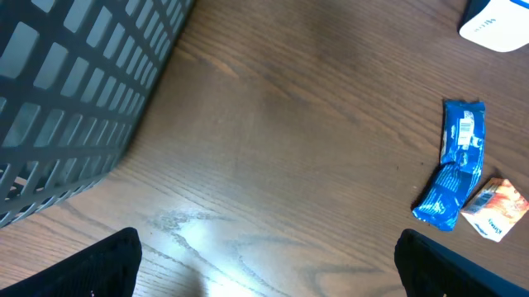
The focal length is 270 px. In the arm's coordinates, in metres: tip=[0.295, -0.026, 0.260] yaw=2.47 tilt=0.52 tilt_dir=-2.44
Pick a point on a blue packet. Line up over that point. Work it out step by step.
Blue packet: pixel (458, 176)
Where the gripper would land: (243, 183)
Gap right in the image ≈ 0.297 m
Gap up in the image ≈ 0.012 m
Image right, in the arm's axes = (cos(yaw), sin(yaw)) = (cos(2.47), sin(2.47)) = (-0.783, 0.622)
Image up, in the arm's axes = (-sin(yaw), cos(yaw)) = (-0.622, -0.783)
Move = gap right × image right + gap up × image up = 0.297 × (-0.783, 0.622) + 0.012 × (-0.622, -0.783) = (-0.240, 0.175) m
Target = tip + move = (0.295, -0.026) + (-0.240, 0.175) = (0.055, 0.149) m
Length of the move = √((-0.240)² + 0.175²) = 0.297 m
Already lined up (within 0.02 m)? 0.297 ≥ 0.02, so no
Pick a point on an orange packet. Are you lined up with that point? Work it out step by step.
Orange packet: pixel (497, 207)
Where the gripper would land: (243, 183)
Gap right in the image ≈ 0.345 m
Gap up in the image ≈ -0.031 m
Image right, in the arm's axes = (cos(yaw), sin(yaw)) = (cos(2.47), sin(2.47)) = (-0.783, 0.622)
Image up, in the arm's axes = (-sin(yaw), cos(yaw)) = (-0.622, -0.783)
Move = gap right × image right + gap up × image up = 0.345 × (-0.783, 0.622) + (-0.031) × (-0.622, -0.783) = (-0.251, 0.239) m
Target = tip + move = (0.295, -0.026) + (-0.251, 0.239) = (0.044, 0.213) m
Length of the move = √((-0.251)² + 0.239²) = 0.347 m
Lined up (within 0.02 m)? 0.347 ≥ 0.02, so no
